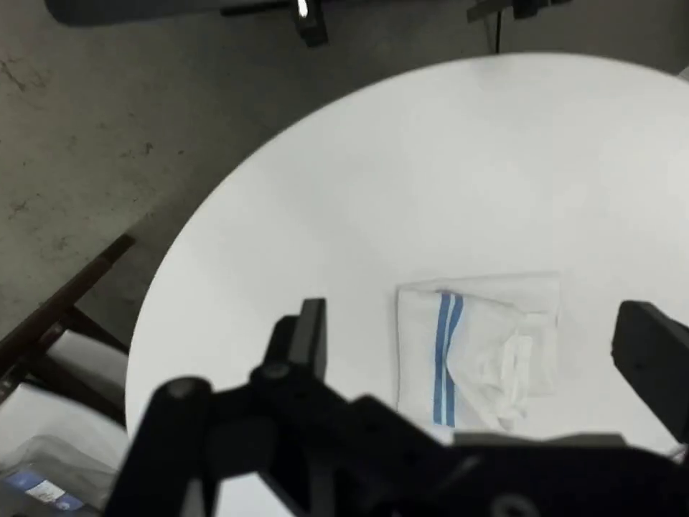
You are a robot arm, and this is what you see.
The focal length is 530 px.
Prompt: Is the surface at <3, 379> nearer than 200 cm to the camera or not?
Response: yes

Prompt: Is the surface at <523, 31> nearer than 200 cm to the camera or not?
Response: yes

Prompt: Is the white towel @ <419, 345> nearer than 100 cm to the camera or not?
Response: yes

Prompt: Is the surface at <171, 261> nearer than 120 cm to the camera or not?
Response: yes

Prompt: Is the surface at <146, 74> nearer than 270 cm to the camera or not?
Response: yes

